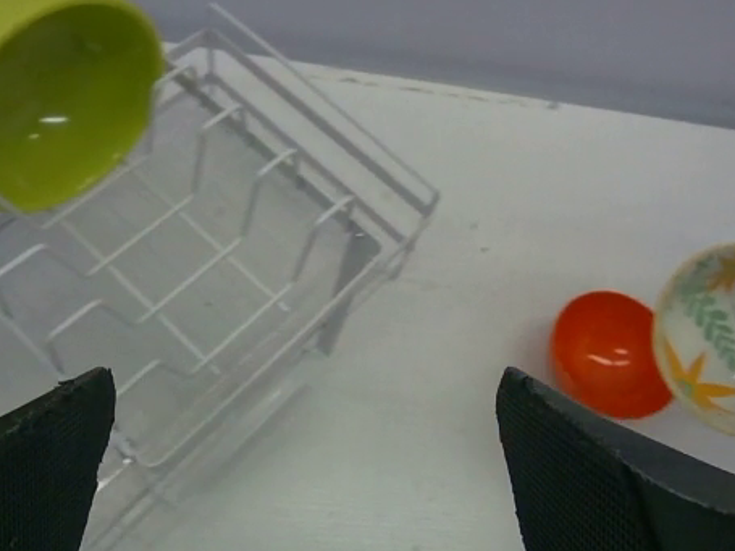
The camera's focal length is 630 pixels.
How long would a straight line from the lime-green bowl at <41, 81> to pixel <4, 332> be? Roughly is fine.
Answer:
Estimated: 0.29 m.
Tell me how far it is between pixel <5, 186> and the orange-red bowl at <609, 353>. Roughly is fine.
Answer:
About 0.48 m apart.
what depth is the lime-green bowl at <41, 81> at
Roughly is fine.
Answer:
It's roughly 0.29 m from the lens.
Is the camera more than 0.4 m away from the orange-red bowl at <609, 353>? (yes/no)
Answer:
yes
